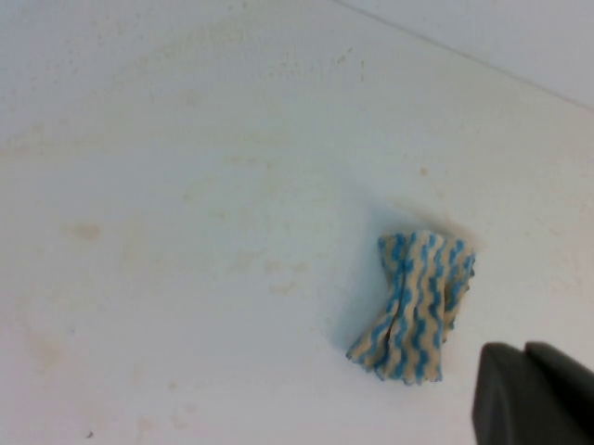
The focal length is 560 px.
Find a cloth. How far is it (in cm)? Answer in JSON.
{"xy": [428, 264], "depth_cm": 41.4}
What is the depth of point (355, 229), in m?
0.448
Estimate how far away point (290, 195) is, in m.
0.455
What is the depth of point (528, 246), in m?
0.445
